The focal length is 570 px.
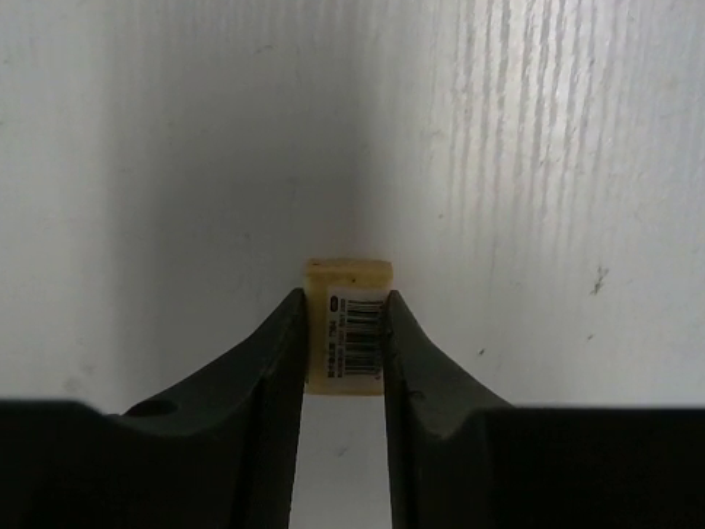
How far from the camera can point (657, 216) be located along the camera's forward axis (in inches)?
5.63

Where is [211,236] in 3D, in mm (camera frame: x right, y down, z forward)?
(-38, -8, 155)

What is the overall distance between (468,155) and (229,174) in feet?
0.20

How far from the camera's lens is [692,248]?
0.14 metres

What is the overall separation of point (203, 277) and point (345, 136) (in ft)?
0.18

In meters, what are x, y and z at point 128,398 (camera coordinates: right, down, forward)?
(-0.067, 0.040, 0.174)

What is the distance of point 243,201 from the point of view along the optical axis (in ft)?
0.50

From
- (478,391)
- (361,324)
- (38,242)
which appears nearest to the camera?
(478,391)

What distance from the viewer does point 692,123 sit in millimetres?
135

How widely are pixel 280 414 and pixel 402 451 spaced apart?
0.100 ft

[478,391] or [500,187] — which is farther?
[500,187]

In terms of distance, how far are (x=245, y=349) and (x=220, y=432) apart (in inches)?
1.57

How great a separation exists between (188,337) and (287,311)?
49 mm

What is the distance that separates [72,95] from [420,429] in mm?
130

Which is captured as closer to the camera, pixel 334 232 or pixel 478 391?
pixel 478 391

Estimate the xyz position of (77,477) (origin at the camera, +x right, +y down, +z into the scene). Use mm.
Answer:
(-19, 15, 41)

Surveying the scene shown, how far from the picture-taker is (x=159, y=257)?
0.519 ft

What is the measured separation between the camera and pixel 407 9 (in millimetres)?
133

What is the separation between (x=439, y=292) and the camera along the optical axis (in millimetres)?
154

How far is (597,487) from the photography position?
0.101ft

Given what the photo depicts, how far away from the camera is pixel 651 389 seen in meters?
0.16

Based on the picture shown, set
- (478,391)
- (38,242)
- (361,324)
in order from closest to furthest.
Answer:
(478,391) < (361,324) < (38,242)

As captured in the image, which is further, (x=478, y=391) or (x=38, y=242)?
(x=38, y=242)
